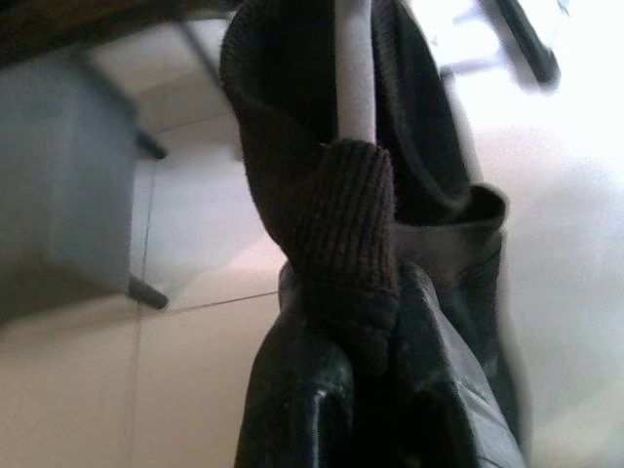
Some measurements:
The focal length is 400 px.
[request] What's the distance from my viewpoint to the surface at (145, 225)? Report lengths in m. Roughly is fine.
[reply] 0.93 metres
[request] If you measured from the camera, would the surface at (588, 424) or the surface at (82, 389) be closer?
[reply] the surface at (588, 424)
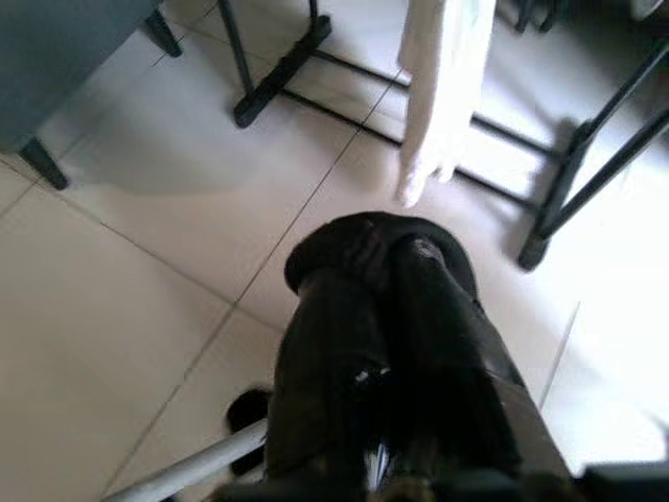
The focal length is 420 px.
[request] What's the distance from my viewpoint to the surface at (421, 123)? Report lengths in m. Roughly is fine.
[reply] 0.55 metres
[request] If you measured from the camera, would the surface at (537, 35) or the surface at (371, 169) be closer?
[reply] the surface at (371, 169)
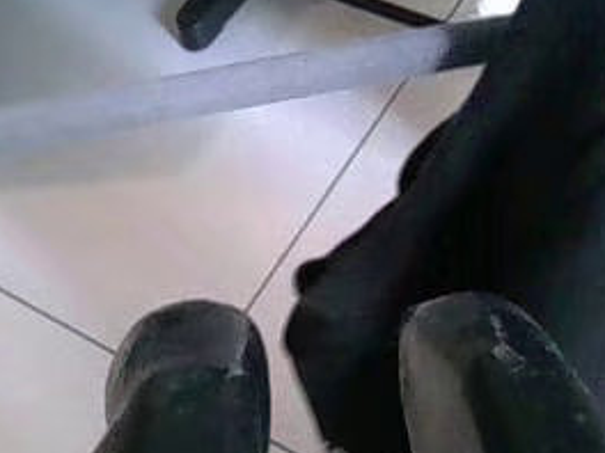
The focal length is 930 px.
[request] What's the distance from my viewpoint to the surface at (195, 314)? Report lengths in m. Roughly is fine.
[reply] 0.09 metres
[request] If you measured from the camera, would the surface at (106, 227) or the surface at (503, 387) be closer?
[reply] the surface at (503, 387)
